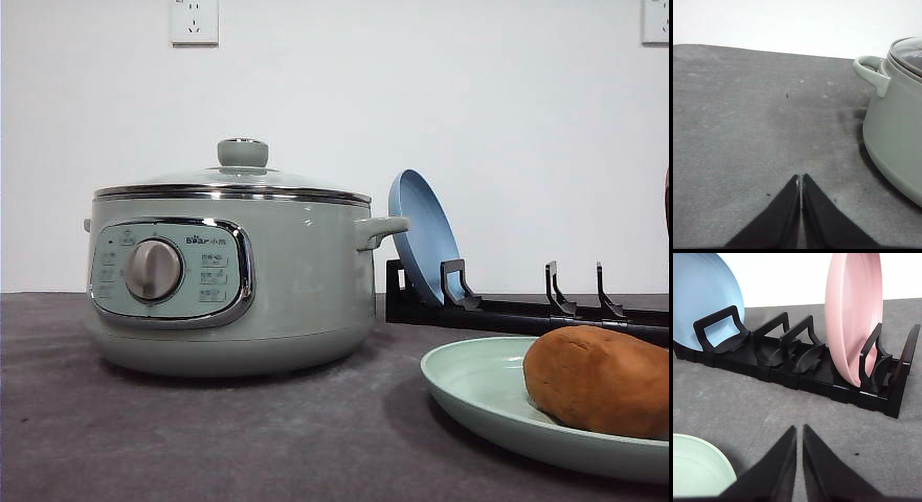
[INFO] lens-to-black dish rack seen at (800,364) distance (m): 0.36
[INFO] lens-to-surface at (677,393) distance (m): 0.35
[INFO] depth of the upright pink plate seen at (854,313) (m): 0.34
